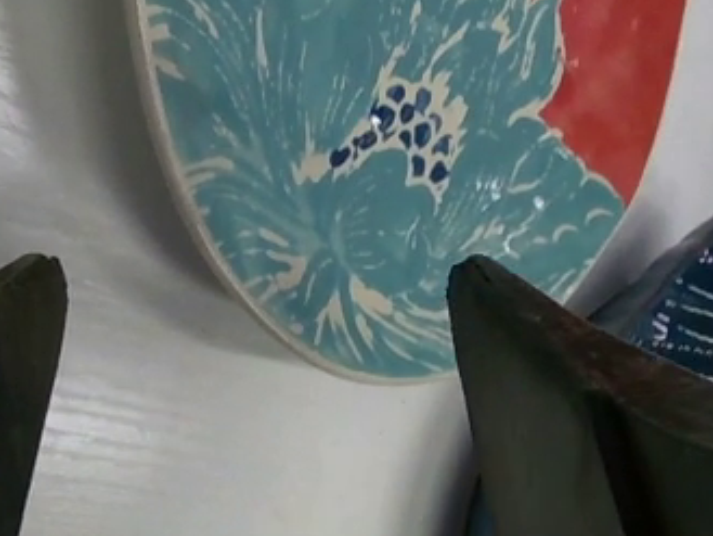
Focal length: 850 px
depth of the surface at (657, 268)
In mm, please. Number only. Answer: 320
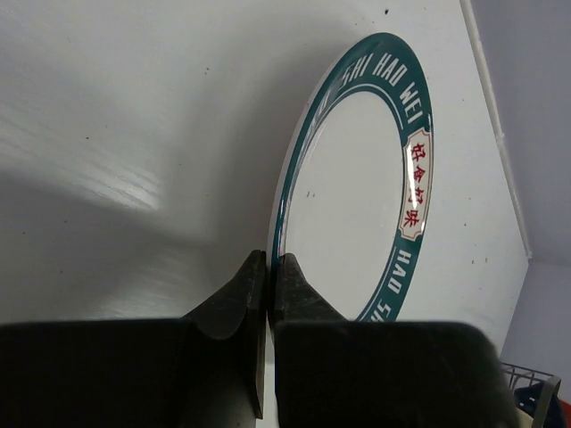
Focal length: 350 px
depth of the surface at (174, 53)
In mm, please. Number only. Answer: 118
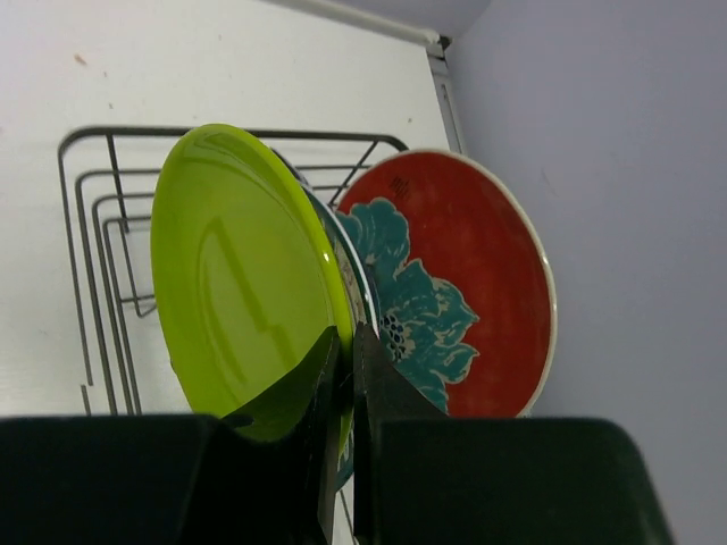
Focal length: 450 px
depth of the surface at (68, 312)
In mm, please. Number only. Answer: 316
